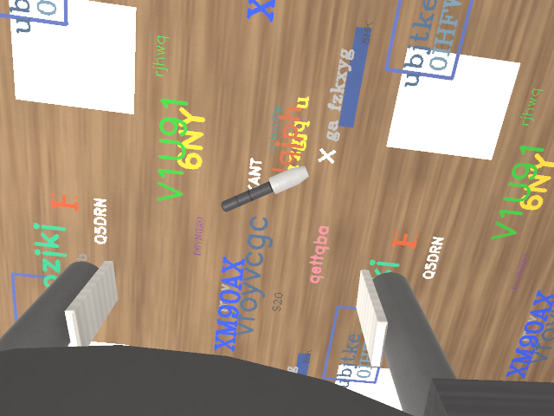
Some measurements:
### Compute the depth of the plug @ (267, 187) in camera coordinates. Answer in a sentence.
The camera sees the plug @ (267, 187) at a depth of 22.5 cm.

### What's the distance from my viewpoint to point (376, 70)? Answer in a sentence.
The distance between the lens and point (376, 70) is 21.5 cm.

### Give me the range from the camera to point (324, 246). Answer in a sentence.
The picture puts point (324, 246) at a depth of 24.6 cm.

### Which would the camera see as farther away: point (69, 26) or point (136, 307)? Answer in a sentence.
Between point (136, 307) and point (69, 26), the one that lies farther from the camera is point (136, 307).

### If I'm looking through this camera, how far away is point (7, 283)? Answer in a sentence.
In camera coordinates, point (7, 283) has a depth of 24.9 cm.

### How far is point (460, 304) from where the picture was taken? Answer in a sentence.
The range from the camera to point (460, 304) is 26.1 cm.

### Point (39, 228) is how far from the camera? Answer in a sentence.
The distance from the camera to point (39, 228) is 23.8 cm.

